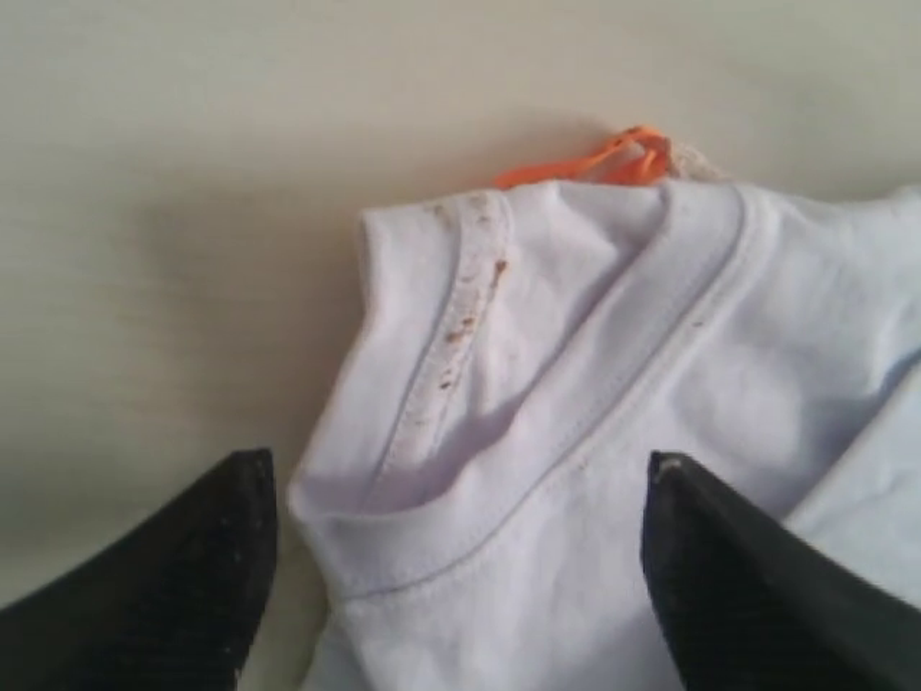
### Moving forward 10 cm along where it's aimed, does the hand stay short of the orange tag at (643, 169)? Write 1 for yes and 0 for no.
0

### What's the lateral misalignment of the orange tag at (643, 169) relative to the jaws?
I'd say 4.0 cm to the right.

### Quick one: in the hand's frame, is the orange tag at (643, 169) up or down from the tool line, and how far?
The gripper should go 4.7 cm up.

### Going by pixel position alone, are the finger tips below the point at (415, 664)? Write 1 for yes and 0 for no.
0.

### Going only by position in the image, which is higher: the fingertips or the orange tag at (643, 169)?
In the image, the orange tag at (643, 169) appears higher than the fingertips.

